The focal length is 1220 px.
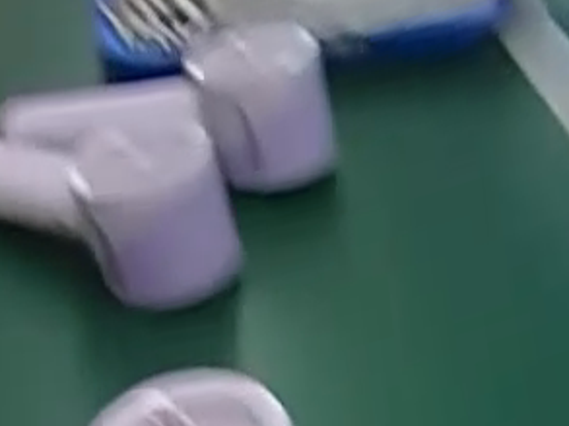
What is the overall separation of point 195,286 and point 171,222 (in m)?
0.036

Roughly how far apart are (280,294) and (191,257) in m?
0.080

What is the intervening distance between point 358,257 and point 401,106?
93 millimetres

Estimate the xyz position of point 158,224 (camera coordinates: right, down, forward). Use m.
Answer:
(-0.054, 0.005, 0.520)

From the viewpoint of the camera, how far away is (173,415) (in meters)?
0.390

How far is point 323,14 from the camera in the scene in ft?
2.234

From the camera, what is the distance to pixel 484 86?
0.660 m

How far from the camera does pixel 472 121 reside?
662 mm

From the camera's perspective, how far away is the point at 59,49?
4.074 feet

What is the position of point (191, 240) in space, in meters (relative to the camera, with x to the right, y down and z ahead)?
(-0.041, 0.012, 0.531)

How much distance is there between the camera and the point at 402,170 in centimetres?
66.1

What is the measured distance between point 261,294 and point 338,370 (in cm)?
6.8

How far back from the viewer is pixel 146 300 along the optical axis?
0.540 metres

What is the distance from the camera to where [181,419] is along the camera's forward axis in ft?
1.275

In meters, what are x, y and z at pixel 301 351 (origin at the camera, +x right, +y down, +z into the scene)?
(0.009, 0.070, 0.620)

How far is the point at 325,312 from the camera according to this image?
0.617 metres
